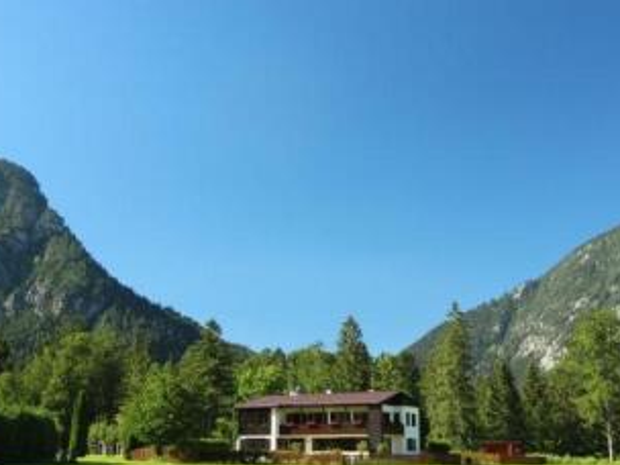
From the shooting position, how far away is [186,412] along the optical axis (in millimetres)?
78336

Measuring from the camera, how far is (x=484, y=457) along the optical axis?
73.4 m

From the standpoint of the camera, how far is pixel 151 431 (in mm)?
78029

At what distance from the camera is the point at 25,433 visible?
63950mm

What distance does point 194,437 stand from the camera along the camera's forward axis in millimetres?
79586

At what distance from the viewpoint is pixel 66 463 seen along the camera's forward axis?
64962 millimetres

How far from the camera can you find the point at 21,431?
208 ft
